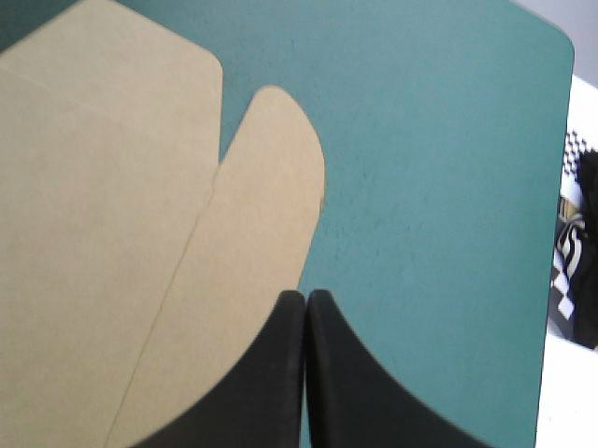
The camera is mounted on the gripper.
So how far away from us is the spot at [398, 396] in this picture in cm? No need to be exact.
Approximately 7 centimeters.
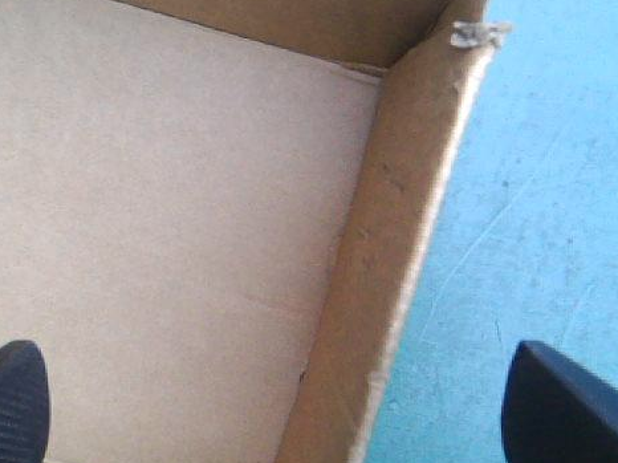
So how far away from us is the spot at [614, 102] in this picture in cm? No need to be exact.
Approximately 25 centimeters.
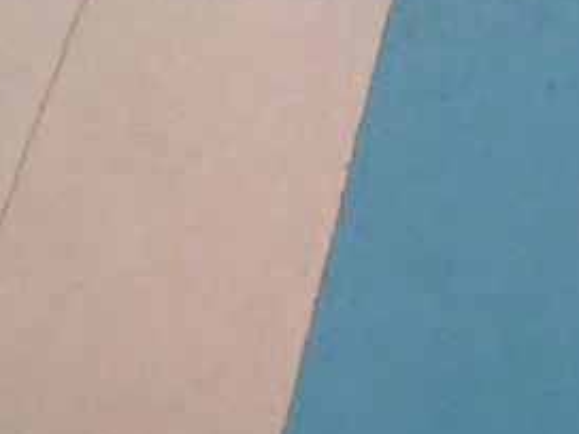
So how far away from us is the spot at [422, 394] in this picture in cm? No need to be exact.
Approximately 33 centimeters.
